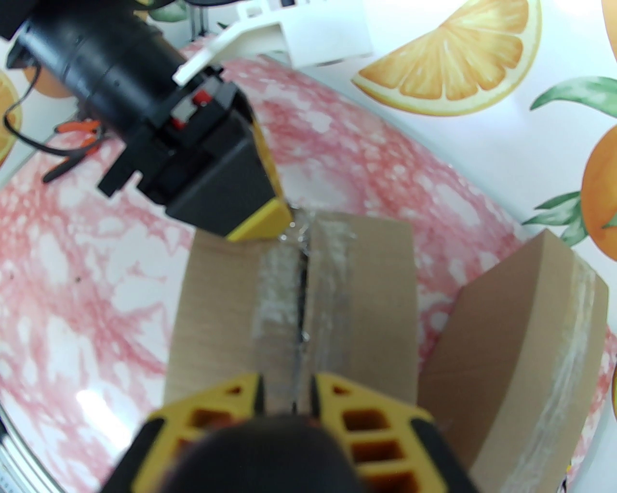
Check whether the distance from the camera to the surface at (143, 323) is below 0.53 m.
yes
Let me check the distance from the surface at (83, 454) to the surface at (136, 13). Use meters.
0.407 m
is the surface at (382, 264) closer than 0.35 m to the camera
yes
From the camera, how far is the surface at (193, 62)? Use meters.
0.120 m
